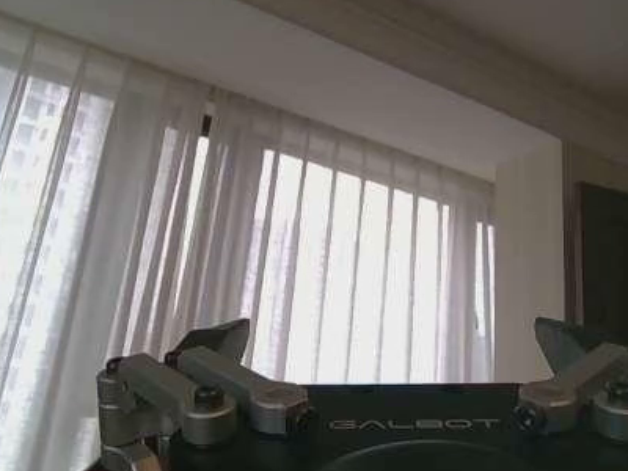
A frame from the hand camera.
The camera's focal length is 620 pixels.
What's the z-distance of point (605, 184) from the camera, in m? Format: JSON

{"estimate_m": 2.71}

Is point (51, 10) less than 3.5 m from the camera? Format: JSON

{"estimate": true}

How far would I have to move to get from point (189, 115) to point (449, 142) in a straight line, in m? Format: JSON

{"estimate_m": 1.20}

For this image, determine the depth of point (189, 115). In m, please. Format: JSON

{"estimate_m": 2.77}

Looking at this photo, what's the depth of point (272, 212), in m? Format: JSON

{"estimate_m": 2.91}

